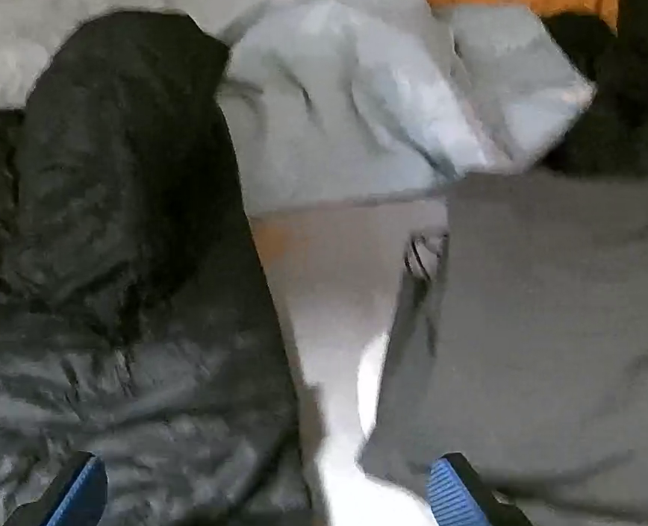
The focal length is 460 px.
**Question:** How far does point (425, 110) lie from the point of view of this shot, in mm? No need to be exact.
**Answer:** ~402mm

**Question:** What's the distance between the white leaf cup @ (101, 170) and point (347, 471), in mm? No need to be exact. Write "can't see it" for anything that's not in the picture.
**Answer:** can't see it

